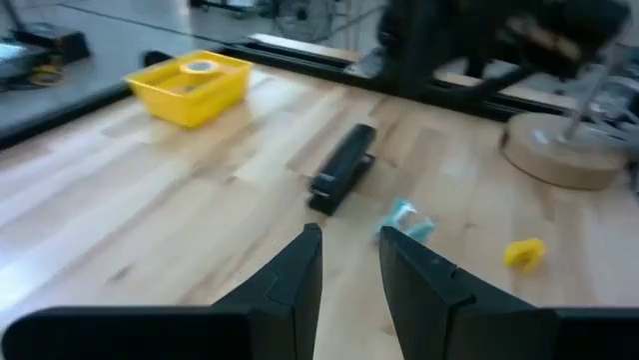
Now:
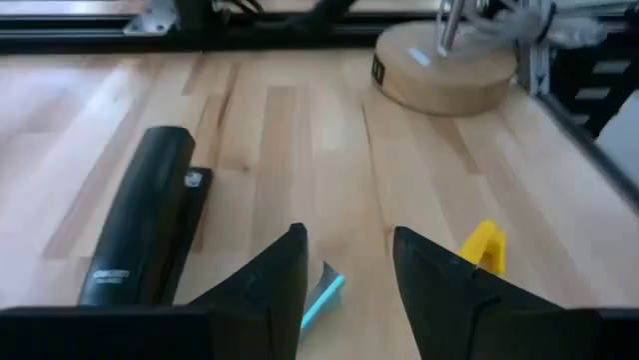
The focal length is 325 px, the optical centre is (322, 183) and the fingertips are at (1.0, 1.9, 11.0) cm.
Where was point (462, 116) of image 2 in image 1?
[561, 187]
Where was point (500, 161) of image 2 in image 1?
[575, 221]
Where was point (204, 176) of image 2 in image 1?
[370, 159]
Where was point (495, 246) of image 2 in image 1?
[536, 253]
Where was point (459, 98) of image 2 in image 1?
[562, 173]
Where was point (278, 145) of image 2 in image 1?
[417, 160]
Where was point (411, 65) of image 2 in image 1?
[531, 140]
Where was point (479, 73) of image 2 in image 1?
[587, 161]
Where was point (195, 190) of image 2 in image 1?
[364, 164]
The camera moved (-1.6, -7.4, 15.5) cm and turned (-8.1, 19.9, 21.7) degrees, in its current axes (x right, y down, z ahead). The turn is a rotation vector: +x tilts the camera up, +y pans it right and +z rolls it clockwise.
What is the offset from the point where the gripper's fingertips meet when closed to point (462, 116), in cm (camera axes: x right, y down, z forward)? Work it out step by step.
Match in image 1: (561, 187)
Lens distortion: small
Without the rotation = (561, 187) rotated by (8.1, -19.9, -21.7) degrees = (403, 87)
Shift in x = 403 - 462 = -59 px
Pixels from centre = 403 - 322 = 81 px
Depth = (focal length * move right - pixels from centre * move ahead) / shift = (325 * (-1.6) - 81 * 15.5) / (-59) = (-520 - 1255.5) / (-59) = -1775.5 / (-59) = 30.1 cm
Right of the camera: about 13.2 cm
Down from the camera: about -6.3 cm
From the fingertips = (right, down, depth) - fingertips = (13.2, -6.3, 30.1) - (1.0, 1.9, 11.0) = (12.2, -8.2, 19.1) cm
Between the fingers? no
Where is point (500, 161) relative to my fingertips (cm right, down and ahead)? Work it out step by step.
Match in image 1: (575, 221)
Lens distortion: small
Without the rotation = (575, 221) rotated by (8.1, -19.9, -21.7) degrees = (420, 111)
Shift in x = 420 - 500 = -80 px
Pixels from centre = 420 - 322 = 98 px
Depth = (focal length * move right - pixels from centre * move ahead) / shift = (325 * (-1.6) - 98 * 15.5) / (-80) = (-520 - 1519) / (-80) = -2039 / (-80) = 25.5 cm
Right of the camera: about 14.2 cm
Down from the camera: about -1.7 cm
From the fingertips = (right, down, depth) - fingertips = (14.2, -1.7, 25.5) - (1.0, 1.9, 11.0) = (13.2, -3.6, 14.5) cm
Between the fingers? no
